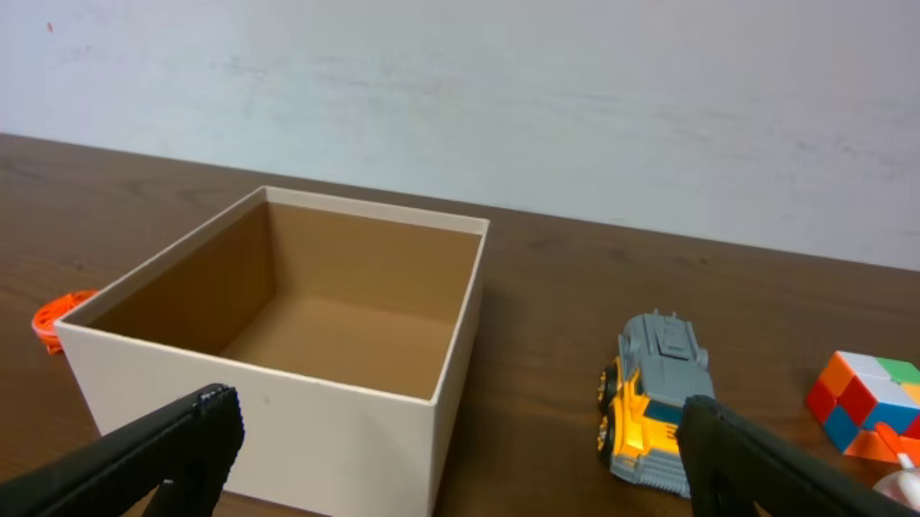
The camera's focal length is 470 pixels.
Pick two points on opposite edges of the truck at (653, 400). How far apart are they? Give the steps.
Actual size ≈ 11.3 cm
Edge pixels: (633, 483), (674, 314)
Size in pixels = √((674 - 633)² + (483 - 314)²) = 174 px
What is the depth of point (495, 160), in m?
0.587
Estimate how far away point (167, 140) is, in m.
0.674
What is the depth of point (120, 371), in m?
0.213
